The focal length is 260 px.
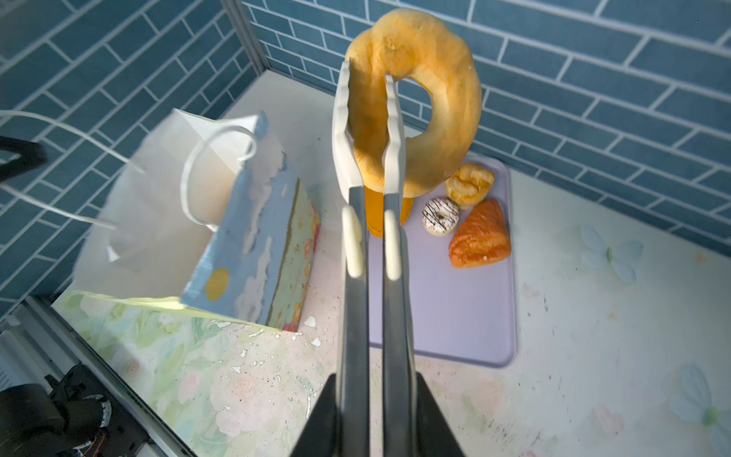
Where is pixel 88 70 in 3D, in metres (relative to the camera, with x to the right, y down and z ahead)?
(-0.513, -0.286, 0.467)

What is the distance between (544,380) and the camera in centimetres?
40.8

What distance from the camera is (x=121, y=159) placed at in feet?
1.847

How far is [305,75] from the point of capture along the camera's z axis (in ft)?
2.276

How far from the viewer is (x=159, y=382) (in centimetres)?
45.0

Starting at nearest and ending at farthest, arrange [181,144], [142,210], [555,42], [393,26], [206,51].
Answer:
[393,26] → [142,210] → [181,144] → [555,42] → [206,51]

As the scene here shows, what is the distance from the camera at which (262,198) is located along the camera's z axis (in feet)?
0.985

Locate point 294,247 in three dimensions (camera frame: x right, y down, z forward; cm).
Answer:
(-12.0, 1.3, 40.1)

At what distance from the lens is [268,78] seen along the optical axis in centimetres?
71.0

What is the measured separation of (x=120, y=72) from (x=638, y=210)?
1034 millimetres

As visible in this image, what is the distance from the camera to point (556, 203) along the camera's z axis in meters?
0.512

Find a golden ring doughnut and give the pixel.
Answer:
(435,99)

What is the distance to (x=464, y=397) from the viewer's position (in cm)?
40.7

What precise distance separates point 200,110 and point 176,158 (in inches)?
18.38

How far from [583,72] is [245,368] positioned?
683mm

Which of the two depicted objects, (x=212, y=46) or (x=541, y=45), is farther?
(x=212, y=46)

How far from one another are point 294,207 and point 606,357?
541 mm

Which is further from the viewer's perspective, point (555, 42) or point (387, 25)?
point (555, 42)
